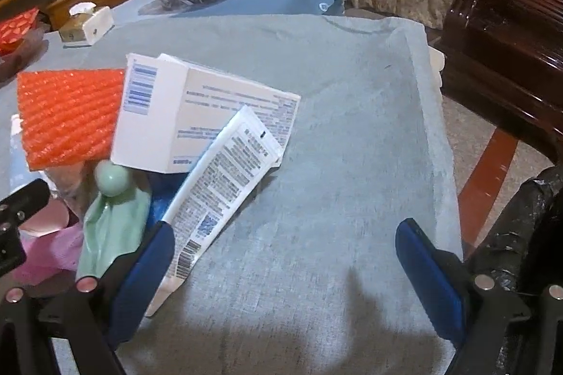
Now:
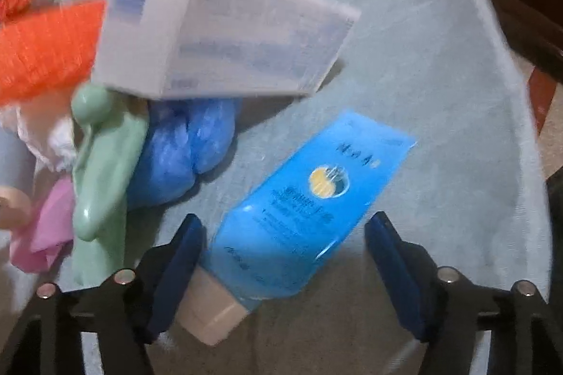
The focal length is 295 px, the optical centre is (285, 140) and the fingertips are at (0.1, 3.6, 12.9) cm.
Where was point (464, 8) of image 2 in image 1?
[410, 98]
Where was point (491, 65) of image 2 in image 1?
[423, 153]
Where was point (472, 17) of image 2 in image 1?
[415, 107]
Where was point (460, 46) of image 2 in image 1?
[401, 134]
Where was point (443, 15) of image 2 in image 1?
[392, 103]
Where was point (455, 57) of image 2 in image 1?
[396, 144]
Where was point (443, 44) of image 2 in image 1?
[388, 132]
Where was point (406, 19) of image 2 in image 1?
[361, 107]
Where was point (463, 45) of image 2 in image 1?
[404, 133]
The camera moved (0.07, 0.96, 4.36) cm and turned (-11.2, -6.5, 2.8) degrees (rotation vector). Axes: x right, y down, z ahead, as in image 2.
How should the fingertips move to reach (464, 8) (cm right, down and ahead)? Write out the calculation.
In image 1: (410, 98)
Lens distortion: too large to triangulate
Estimated depth: about 17.1 cm
Right of the camera: about 13.1 cm
Down from the camera: about -9.7 cm
From the fingertips = (right, down, depth) - fingertips = (13.1, -9.7, 17.1) - (0.1, 3.6, 12.9) = (13.0, -13.3, 4.2) cm
Is that point where the fingertips would close? no
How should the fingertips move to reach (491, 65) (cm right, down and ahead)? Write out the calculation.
In image 1: (423, 153)
Lens distortion: too large to triangulate
Estimated depth: about 13.5 cm
Right of the camera: about 11.9 cm
Down from the camera: about -4.3 cm
From the fingertips = (right, down, depth) - fingertips = (11.9, -4.3, 13.5) - (0.1, 3.6, 12.9) = (11.8, -7.9, 0.6) cm
Is that point where the fingertips would close? no
